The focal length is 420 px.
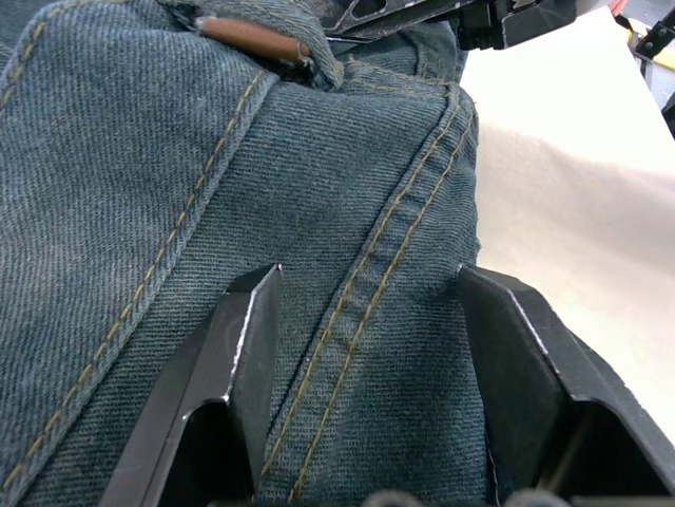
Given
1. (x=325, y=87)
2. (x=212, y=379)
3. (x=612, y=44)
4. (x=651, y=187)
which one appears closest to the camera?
(x=212, y=379)

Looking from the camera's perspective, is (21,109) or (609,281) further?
(609,281)

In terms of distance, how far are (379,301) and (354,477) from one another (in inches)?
1.50

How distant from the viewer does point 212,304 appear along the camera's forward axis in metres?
0.085

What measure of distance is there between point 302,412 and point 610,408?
0.184ft

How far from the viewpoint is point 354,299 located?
0.100m

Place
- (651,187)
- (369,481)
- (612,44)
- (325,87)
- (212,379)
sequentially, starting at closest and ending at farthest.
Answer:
(212,379) < (369,481) < (325,87) < (651,187) < (612,44)

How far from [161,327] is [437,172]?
0.249ft

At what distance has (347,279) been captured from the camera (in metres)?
0.101

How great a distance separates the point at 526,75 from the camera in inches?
8.60

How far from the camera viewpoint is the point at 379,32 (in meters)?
0.130

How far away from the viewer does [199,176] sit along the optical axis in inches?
3.77

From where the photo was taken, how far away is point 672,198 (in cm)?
18.3

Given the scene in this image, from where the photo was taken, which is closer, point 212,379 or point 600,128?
point 212,379

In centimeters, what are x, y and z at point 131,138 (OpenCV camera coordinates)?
(-4.6, -2.5, 9.4)

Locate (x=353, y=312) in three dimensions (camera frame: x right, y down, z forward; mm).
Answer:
(4, 14, 99)

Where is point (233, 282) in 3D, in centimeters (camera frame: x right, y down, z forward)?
(-2.0, 0.6, 7.9)

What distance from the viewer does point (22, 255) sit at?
0.083m

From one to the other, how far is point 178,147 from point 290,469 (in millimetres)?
74

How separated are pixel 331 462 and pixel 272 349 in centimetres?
2.7

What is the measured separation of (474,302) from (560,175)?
4.62 inches

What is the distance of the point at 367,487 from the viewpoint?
0.274 ft
